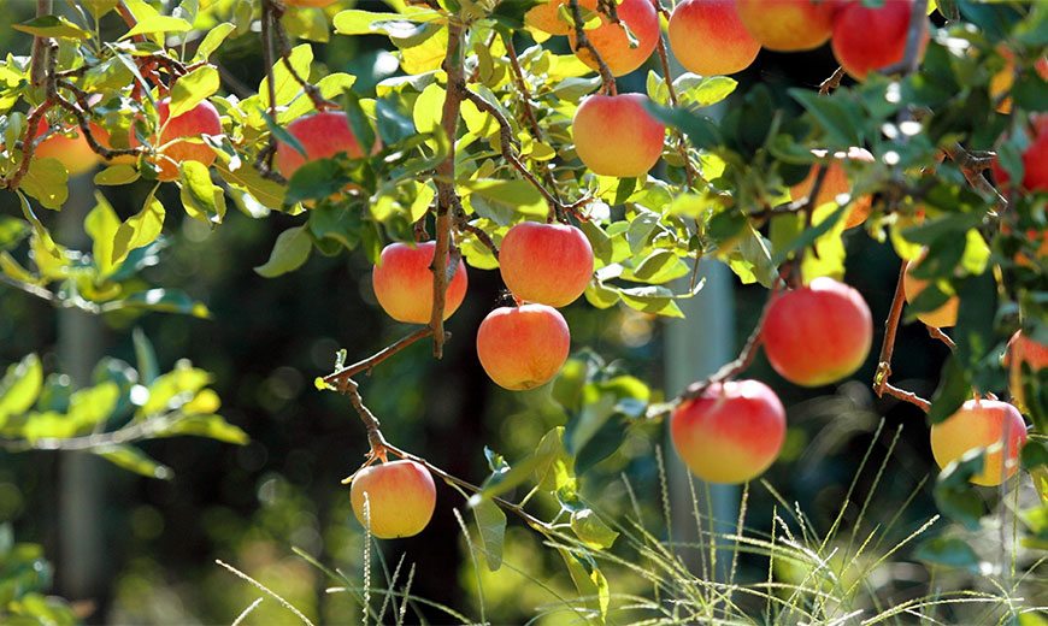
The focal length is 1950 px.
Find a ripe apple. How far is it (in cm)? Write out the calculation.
Pixel: (729, 431)
Endpoints: (676, 449), (784, 411)
Size in the image = √((784 − 676)² + (449 − 411)²) = 114 px
Physical size ≈ 7.8 cm
Distance from the camera = focal length × physical size ÷ size in the image = 1950 × 7.8 ÷ 114 = 133.4 cm
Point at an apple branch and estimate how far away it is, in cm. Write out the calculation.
Pixel: (446, 183)
Endpoints: (436, 356), (455, 22)
Size in the image = √((455 − 436)² + (356 − 22)²) = 335 px
Physical size ≈ 26.5 cm
Distance from the camera = focal length × physical size ÷ size in the image = 1950 × 26.5 ÷ 335 = 154.3 cm
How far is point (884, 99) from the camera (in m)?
1.261
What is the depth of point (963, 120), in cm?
128.4
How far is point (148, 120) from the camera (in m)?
1.690
